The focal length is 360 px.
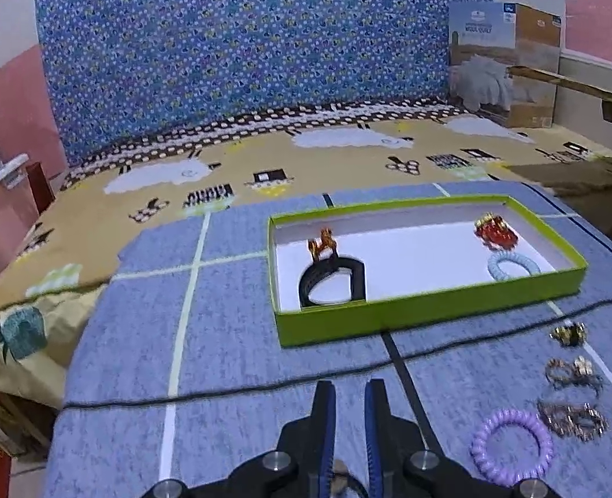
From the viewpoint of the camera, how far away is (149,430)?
19.3 centimetres

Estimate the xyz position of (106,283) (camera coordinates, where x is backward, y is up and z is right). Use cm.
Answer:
(-48.5, -4.1, -30.9)

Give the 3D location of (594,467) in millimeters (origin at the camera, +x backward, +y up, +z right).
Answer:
(-127, -123, 168)

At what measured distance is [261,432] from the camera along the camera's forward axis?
190 millimetres

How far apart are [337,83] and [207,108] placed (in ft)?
1.728

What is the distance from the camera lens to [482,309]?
0.823ft

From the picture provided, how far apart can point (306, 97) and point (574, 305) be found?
1325 mm

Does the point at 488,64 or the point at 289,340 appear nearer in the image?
the point at 289,340

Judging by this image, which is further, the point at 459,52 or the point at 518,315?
the point at 459,52

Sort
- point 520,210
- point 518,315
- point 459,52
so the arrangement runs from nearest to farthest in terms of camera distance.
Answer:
1. point 518,315
2. point 520,210
3. point 459,52

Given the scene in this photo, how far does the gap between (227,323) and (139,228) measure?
42.3cm

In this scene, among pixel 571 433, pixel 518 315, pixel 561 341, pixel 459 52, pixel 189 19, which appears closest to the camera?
pixel 571 433

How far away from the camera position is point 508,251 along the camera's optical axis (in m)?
0.314

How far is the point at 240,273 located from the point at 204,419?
16.1 centimetres

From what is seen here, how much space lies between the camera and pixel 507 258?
0.311m

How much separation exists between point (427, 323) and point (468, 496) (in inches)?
8.12

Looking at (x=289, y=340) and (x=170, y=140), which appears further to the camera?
(x=170, y=140)

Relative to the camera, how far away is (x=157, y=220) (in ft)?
2.036

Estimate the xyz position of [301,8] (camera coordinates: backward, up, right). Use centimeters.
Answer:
(-117.0, 94.9, -4.6)

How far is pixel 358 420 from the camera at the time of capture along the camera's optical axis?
191mm

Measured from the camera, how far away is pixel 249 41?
3.939 feet

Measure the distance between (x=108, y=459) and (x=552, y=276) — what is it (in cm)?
35.9

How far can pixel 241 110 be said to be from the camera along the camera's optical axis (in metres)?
1.337
